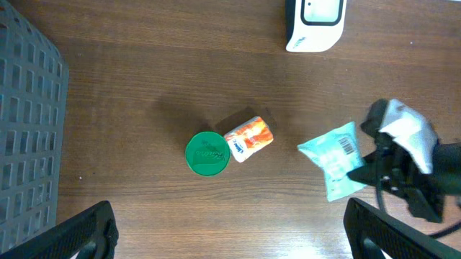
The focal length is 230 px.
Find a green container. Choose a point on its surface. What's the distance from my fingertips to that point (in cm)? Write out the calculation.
Where the fingertips would meet: pixel (228, 212), depth: about 9.5 cm
Green container: pixel (207, 148), depth: about 34.0 cm
Ahead = object depth - fingertip depth = 34.0 - 9.5 = 24.5 cm
Right of the fingertips: about -3.4 cm
Down from the fingertips: about -0.7 cm
Distance = sqrt(ahead^2 + right^2 + down^2) = sqrt(24.5^2 + (-3.4)^2 + (-0.7)^2) = 24.7 cm
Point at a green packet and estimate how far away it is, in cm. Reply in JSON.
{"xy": [332, 150], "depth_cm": 33.8}
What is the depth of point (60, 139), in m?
0.38
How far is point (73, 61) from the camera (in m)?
0.40
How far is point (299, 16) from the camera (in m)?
0.39
